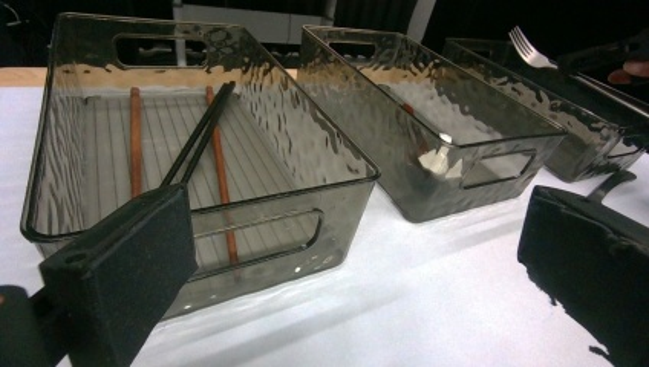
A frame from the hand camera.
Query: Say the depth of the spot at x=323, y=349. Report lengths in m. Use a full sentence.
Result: Along the camera's viewing axis, the spot at x=323, y=349 is 0.177 m out.
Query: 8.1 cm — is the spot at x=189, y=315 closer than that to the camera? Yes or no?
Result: no
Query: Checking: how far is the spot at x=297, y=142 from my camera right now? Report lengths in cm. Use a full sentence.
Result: The z-distance from the camera to the spot at x=297, y=142 is 26.6 cm.
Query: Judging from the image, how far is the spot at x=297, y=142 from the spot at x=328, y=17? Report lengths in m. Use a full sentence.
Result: Between the spot at x=297, y=142 and the spot at x=328, y=17, the distance is 1.628 m.
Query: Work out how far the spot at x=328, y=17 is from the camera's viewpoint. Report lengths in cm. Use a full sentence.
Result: The camera sees the spot at x=328, y=17 at a depth of 167.6 cm.
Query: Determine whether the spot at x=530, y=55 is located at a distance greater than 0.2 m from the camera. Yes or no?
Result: yes
